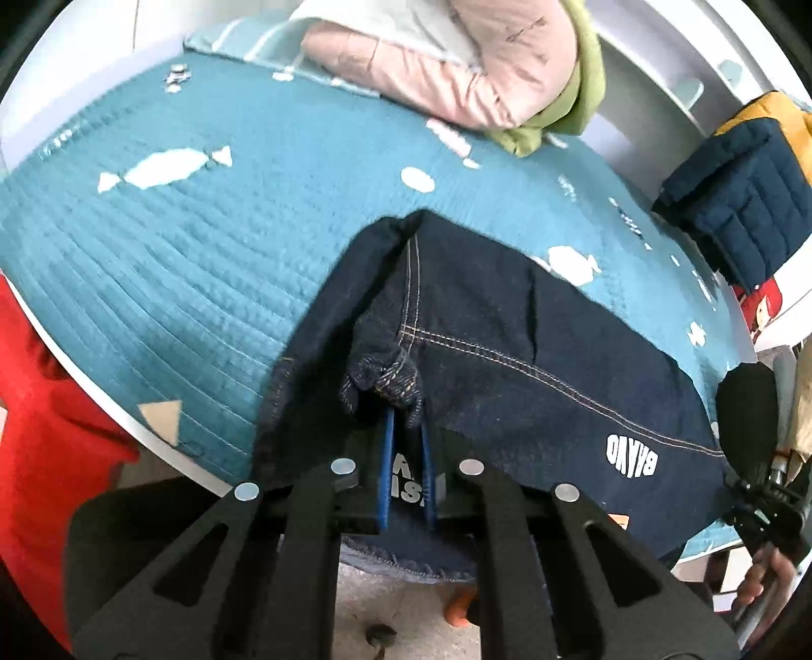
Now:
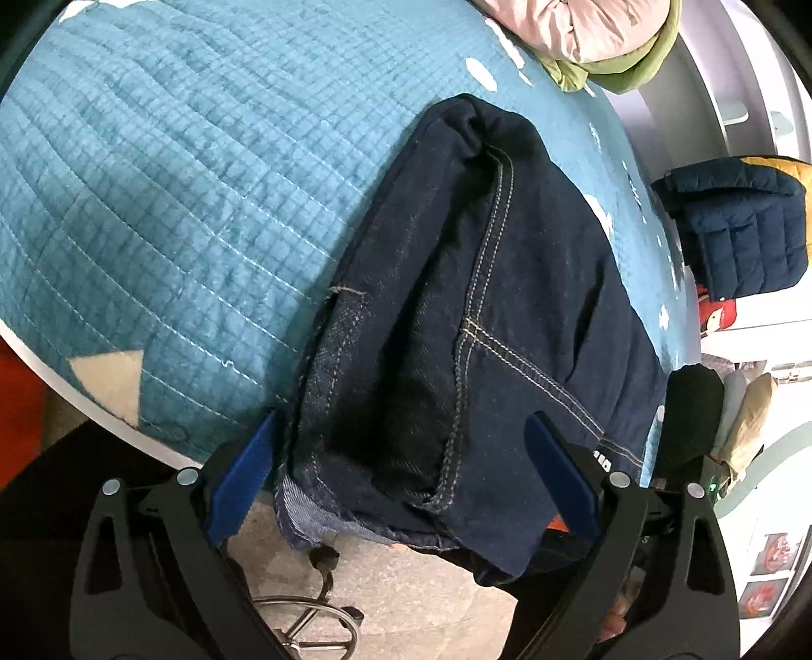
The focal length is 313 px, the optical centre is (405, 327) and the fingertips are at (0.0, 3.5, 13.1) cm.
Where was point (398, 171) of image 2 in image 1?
[327, 284]
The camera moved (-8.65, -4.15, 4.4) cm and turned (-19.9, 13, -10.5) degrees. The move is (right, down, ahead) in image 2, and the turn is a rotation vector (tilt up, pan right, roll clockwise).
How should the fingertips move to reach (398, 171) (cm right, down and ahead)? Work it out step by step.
Match in image 1: (327, 284)
Lens distortion: small
Without the rotation = (327, 284) rotated by (19.9, -13, 10.5) degrees = (252, 127)
Disparity in x = 252 - 398 = -146 px
Pixels from centre = 252 - 405 = -153 px
Depth = (focal length * move right - pixels from centre * move ahead) / disparity = (313 * (-8.65) - (-153) * 4.4) / (-146) = (-2707.45 - (-673.2)) / (-146) = -2034.25 / (-146) = 13.9 cm
Right of the camera ≈ -0.3 cm
Down from the camera ≈ -7.6 cm
From the fingertips = (right, down, depth) - fingertips = (-0.3, -7.6, 13.9) - (0.0, 3.5, 13.1) = (-0.3, -11.1, 0.8) cm
Between the fingers? no
